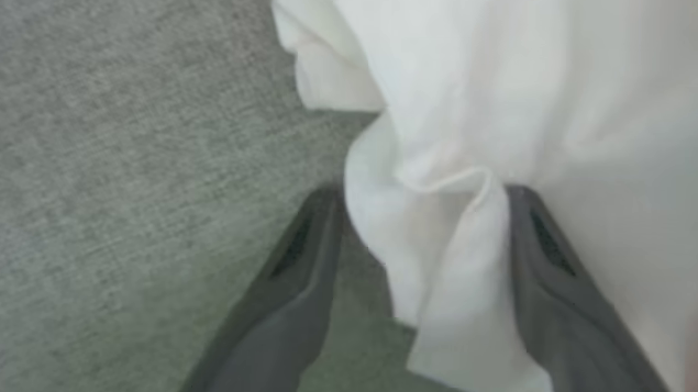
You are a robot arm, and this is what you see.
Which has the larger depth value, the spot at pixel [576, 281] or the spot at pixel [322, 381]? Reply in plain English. Between the spot at pixel [576, 281] and the spot at pixel [322, 381], the object deeper in the scene is the spot at pixel [322, 381].
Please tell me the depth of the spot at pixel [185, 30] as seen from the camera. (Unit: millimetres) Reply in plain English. The z-distance from the camera to the spot at pixel [185, 30] is 90 mm.
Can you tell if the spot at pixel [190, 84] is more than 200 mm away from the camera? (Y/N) N.
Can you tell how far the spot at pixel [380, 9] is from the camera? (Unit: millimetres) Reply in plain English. In this image, the depth of the spot at pixel [380, 9] is roughly 82 mm.
